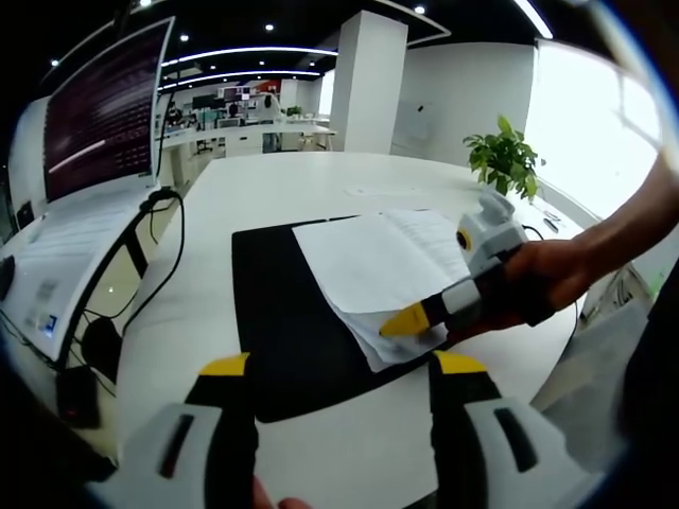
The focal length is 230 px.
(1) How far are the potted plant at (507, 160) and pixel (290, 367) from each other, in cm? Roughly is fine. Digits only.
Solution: 102
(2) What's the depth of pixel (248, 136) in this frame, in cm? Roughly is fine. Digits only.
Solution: 190
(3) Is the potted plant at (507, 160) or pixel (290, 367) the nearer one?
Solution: pixel (290, 367)
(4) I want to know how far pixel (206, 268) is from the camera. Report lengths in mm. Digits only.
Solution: 292
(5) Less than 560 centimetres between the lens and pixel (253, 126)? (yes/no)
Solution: yes
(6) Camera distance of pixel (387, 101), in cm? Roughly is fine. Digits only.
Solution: 249
